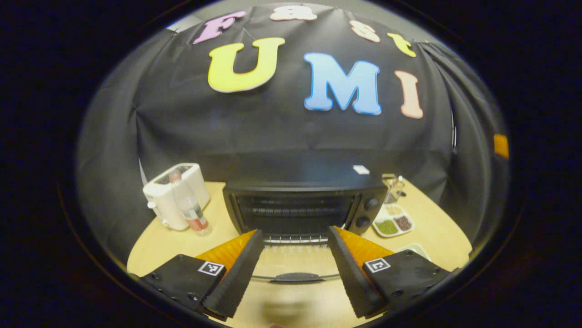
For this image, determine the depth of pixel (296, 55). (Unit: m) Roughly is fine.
0.43m.

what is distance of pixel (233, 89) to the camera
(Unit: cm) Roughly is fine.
It's roughly 47cm from the lens.

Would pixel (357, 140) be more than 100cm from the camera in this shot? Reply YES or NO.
NO

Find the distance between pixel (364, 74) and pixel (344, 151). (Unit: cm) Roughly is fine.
That's roughly 42cm.

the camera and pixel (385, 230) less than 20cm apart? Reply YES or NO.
NO

